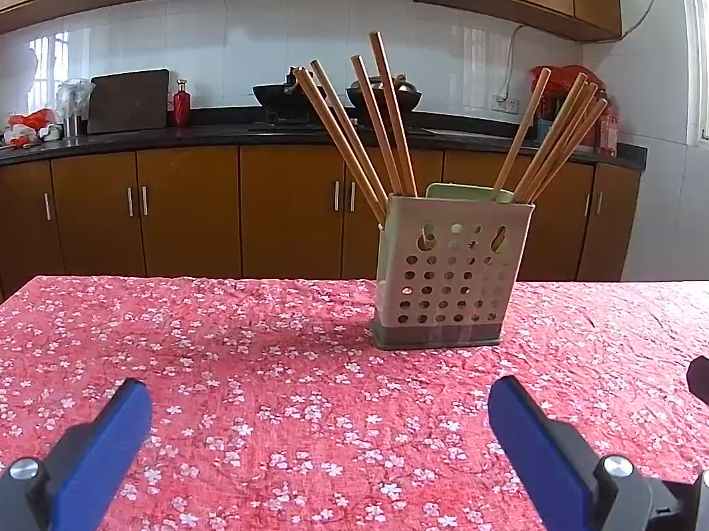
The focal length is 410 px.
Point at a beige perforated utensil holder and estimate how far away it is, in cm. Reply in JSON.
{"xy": [450, 248], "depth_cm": 33.6}
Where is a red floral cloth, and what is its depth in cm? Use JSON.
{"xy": [321, 512], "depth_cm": 20.4}
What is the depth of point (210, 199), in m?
1.43
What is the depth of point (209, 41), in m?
1.71
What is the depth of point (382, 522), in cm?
19.6
